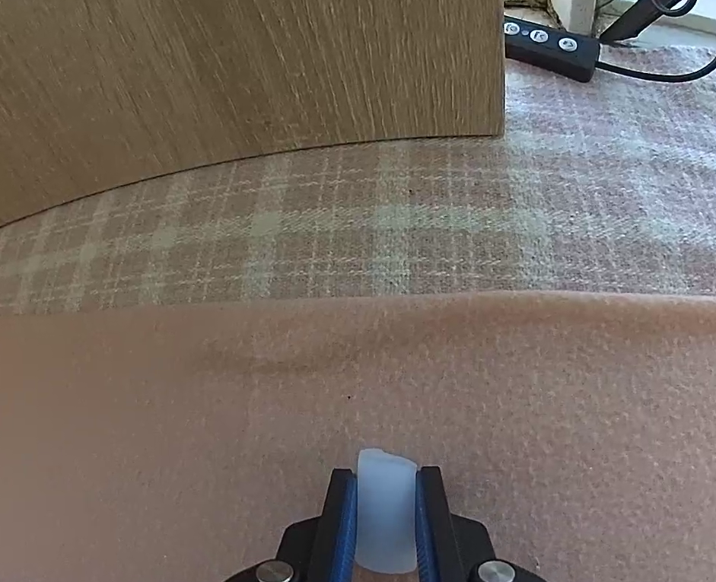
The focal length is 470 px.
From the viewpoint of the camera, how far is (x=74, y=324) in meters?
0.182

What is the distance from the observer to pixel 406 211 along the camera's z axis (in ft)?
0.554

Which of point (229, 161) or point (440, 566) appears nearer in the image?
point (440, 566)

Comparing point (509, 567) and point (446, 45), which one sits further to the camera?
point (446, 45)

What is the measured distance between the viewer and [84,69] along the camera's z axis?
0.156 meters

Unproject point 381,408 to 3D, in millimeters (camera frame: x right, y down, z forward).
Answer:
(7, 35, 136)

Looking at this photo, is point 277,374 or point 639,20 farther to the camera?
point 639,20

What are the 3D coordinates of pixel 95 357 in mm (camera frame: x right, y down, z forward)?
(-109, 24, 171)

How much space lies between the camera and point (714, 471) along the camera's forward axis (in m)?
0.103

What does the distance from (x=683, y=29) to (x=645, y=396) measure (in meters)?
0.230

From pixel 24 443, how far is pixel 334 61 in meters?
0.202

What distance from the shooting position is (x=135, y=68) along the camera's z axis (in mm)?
158

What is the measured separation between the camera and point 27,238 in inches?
8.83

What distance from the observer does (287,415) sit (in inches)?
5.58

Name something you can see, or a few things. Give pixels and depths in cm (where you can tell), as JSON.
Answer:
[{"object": "small translucent white cap", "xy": [384, 519], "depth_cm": 10.9}, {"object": "black cable remote", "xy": [550, 44]}]

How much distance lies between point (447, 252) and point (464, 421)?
5.8 centimetres

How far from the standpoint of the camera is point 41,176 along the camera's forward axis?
8.08 inches

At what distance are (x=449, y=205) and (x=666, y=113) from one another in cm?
11.7
